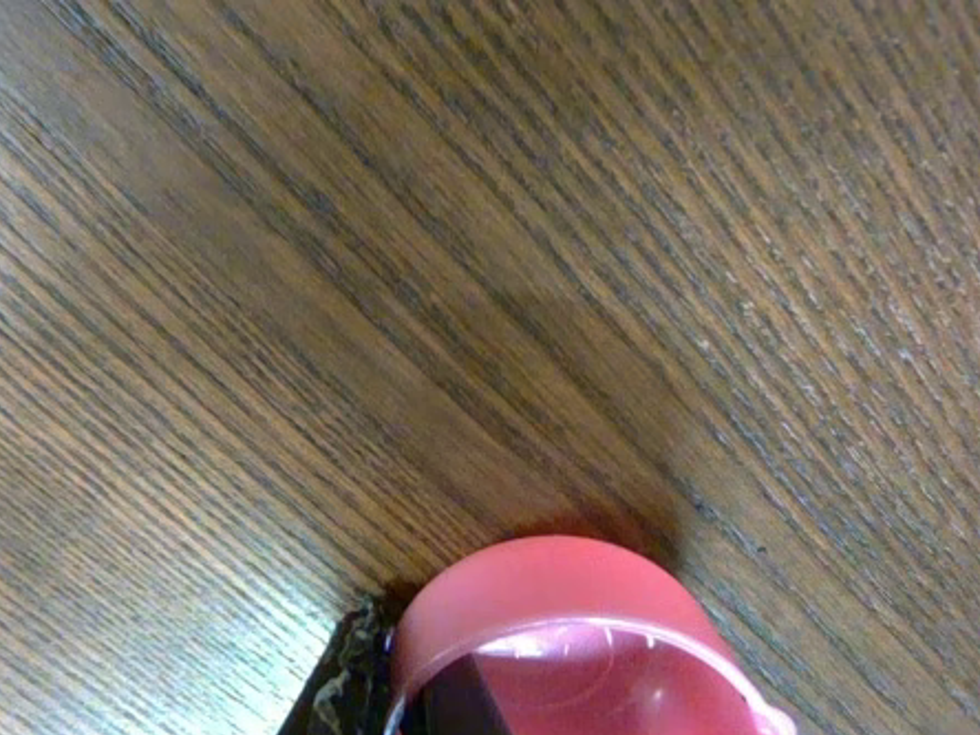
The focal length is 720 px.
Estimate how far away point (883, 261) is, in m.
0.085
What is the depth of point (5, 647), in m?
0.099
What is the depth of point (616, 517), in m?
0.096
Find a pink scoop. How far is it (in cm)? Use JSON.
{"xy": [636, 714], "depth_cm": 10.2}
